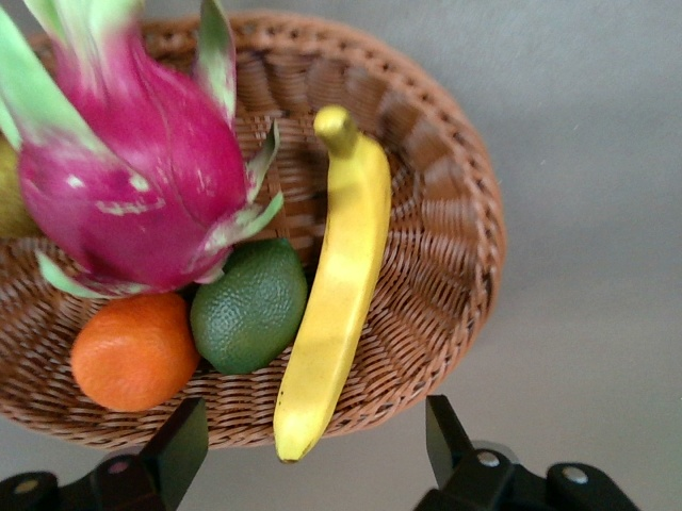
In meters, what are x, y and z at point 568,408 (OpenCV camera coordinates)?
(0.185, 0.124, 0.336)

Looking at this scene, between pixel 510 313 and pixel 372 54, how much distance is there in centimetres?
21.2

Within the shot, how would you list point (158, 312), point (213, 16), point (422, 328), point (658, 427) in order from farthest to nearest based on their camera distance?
point (658, 427), point (422, 328), point (158, 312), point (213, 16)

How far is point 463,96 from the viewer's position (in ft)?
0.86

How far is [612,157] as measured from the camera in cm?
27.6

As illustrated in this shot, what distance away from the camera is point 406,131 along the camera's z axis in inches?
9.00

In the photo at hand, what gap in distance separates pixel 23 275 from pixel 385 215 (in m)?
0.23

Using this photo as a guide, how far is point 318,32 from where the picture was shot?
0.19 metres

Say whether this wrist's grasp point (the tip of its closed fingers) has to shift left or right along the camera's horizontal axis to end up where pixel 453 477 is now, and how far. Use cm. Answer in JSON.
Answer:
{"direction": "right", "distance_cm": 3.8}

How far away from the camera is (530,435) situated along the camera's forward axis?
34.4 cm

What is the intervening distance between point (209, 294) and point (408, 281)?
0.13 meters

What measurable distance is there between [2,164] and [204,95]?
109mm

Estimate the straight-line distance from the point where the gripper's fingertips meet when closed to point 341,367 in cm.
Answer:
7.5

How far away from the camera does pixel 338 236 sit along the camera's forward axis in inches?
9.27

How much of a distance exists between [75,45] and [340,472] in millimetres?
344

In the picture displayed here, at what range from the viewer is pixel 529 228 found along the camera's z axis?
0.952 ft

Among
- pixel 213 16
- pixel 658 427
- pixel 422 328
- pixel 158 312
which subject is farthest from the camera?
pixel 658 427

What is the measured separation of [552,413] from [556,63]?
10.50 inches

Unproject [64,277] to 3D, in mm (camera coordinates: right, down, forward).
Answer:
(-112, 8, 165)

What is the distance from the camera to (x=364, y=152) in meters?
0.21

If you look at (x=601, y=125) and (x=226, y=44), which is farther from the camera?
(x=601, y=125)

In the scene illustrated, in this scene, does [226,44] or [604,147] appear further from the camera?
[604,147]

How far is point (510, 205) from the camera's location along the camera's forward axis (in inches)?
11.23

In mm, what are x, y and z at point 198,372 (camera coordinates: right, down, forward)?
(-103, 82, 293)

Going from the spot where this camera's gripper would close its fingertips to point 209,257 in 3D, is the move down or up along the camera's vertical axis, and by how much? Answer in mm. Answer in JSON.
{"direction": "up", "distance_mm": 60}

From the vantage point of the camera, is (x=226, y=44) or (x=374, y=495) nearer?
(x=226, y=44)

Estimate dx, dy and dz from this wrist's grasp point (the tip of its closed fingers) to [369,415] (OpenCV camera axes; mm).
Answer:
(27, 39, 92)
